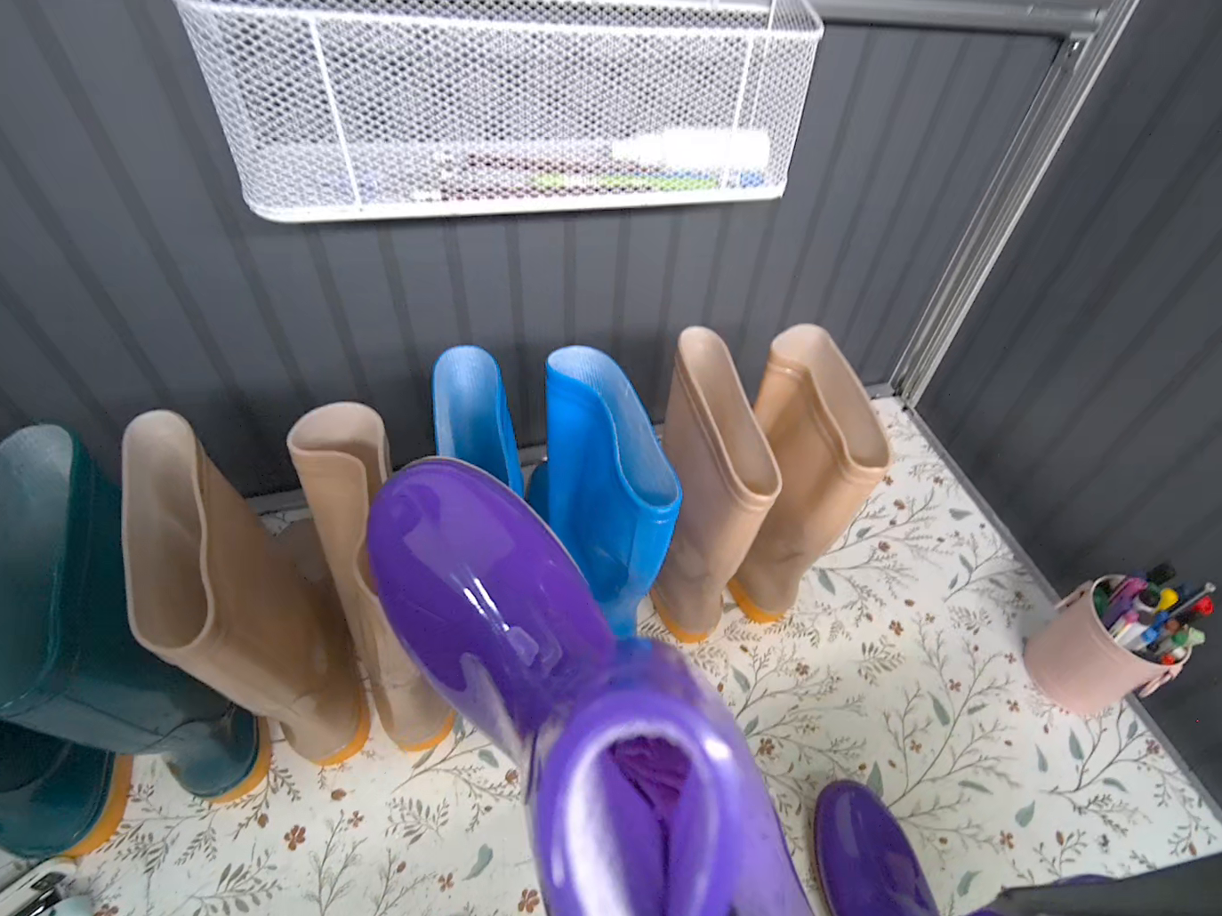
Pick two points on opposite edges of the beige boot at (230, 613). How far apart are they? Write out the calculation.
Actual size ≈ 26.6 cm
Edges: (123, 483), (349, 756)
Size in pixels = √((349 − 123)² + (756 − 483)²) = 354 px
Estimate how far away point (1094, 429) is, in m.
0.696
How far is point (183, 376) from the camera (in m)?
0.562
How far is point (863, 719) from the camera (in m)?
0.607
